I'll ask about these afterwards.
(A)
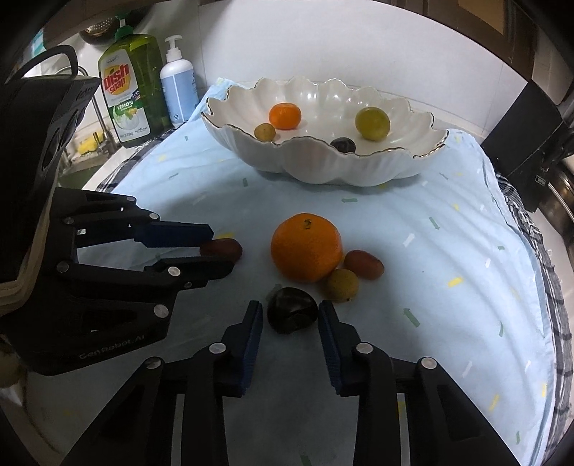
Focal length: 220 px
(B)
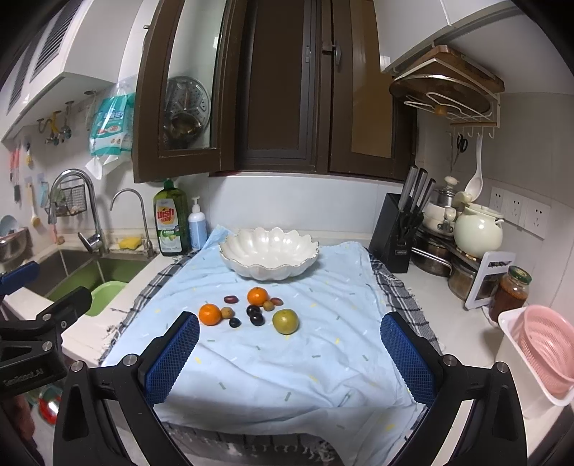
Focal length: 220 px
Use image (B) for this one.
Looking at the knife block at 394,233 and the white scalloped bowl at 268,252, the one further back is the white scalloped bowl.
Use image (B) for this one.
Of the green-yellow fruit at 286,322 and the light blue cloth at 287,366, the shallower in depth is the light blue cloth.
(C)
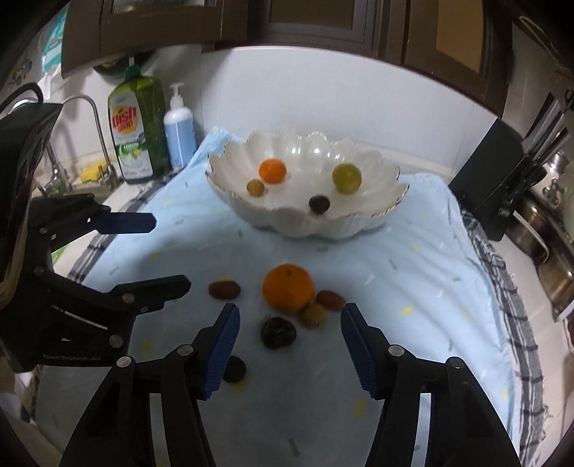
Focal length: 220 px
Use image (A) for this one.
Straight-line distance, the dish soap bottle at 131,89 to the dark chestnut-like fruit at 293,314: 40.6 centimeters.
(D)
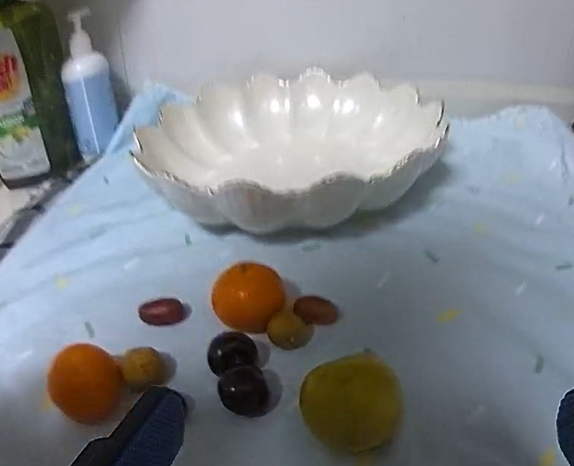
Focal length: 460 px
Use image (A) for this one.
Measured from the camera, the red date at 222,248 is 15.1 centimeters away.
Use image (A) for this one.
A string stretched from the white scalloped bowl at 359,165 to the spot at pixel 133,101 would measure 37.4 centimeters.
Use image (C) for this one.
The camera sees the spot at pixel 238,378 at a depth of 14.6 centimeters.
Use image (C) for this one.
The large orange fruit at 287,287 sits 18.3 centimeters from the camera.
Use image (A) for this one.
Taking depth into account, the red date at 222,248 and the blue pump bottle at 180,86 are 32.1 centimeters apart.
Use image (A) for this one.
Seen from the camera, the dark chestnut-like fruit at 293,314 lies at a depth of 11.4 centimeters.
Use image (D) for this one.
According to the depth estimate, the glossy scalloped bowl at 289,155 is 47.2 centimeters from the camera.
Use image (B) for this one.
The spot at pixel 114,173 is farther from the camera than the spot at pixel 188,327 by 55.8 centimeters.
